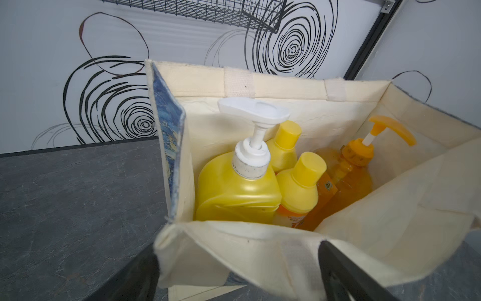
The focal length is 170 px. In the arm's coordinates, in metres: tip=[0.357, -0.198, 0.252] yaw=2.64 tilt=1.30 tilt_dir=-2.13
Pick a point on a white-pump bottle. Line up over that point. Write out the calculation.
White-pump bottle: pixel (234, 187)
Where the gripper would land: below the picture
Error right in the picture ≈ 0.002 m
Error up in the picture ≈ 0.063 m
Picture right, in the arm's axes = (cos(yaw), sin(yaw)) = (cos(2.64), sin(2.64)) = (-0.877, 0.481)
Picture up, in the arm's axes = (-sin(yaw), cos(yaw)) = (-0.481, -0.877)
Move = error right * picture right + error up * picture up = 0.002 * (-0.877, 0.481) + 0.063 * (-0.481, -0.877) = (-0.032, -0.054) m
Goal = tip + move = (0.357, -0.198) + (-0.032, -0.054) = (0.325, -0.252) m
Distance to move = sqrt((-0.032)^2 + (-0.054)^2) = 0.063 m
Already lined up (within 0.02 m)? 0.063 >= 0.02, so no
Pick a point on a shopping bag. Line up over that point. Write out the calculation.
Shopping bag: pixel (286, 86)
Where the gripper would land: below the picture
Error right in the picture ≈ 0.063 m
Error up in the picture ≈ 0.191 m
Picture right, in the arm's axes = (cos(yaw), sin(yaw)) = (cos(2.64), sin(2.64)) = (-0.877, 0.481)
Picture up, in the arm's axes = (-sin(yaw), cos(yaw)) = (-0.481, -0.877)
Move = error right * picture right + error up * picture up = 0.063 * (-0.877, 0.481) + 0.191 * (-0.481, -0.877) = (-0.147, -0.137) m
Goal = tip + move = (0.357, -0.198) + (-0.147, -0.137) = (0.210, -0.335) m
Distance to move = sqrt((-0.147)^2 + (-0.137)^2) = 0.201 m
Already lined up (within 0.02 m)? 0.201 >= 0.02, so no
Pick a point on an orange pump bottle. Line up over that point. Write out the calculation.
Orange pump bottle: pixel (349, 182)
Where the gripper would land: below the picture
Error right in the picture ≈ 0.181 m
Error up in the picture ≈ 0.121 m
Picture right, in the arm's axes = (cos(yaw), sin(yaw)) = (cos(2.64), sin(2.64)) = (-0.877, 0.481)
Picture up, in the arm's axes = (-sin(yaw), cos(yaw)) = (-0.481, -0.877)
Move = error right * picture right + error up * picture up = 0.181 * (-0.877, 0.481) + 0.121 * (-0.481, -0.877) = (-0.217, -0.019) m
Goal = tip + move = (0.357, -0.198) + (-0.217, -0.019) = (0.140, -0.217) m
Distance to move = sqrt((-0.217)^2 + (-0.019)^2) = 0.218 m
Already lined up (within 0.02 m)? 0.218 >= 0.02, so no
